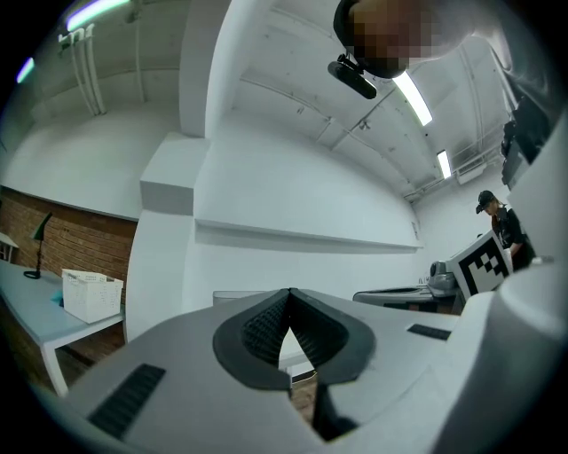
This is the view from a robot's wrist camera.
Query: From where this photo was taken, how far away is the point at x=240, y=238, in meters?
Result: 1.082 meters
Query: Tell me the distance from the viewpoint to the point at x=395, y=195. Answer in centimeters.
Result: 284.2 centimeters
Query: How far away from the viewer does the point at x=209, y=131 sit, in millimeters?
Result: 931 millimeters
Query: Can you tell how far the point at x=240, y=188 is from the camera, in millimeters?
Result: 1060 millimeters
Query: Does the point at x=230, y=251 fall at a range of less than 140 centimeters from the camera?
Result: yep
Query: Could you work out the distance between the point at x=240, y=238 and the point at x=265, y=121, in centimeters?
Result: 160.1 centimeters
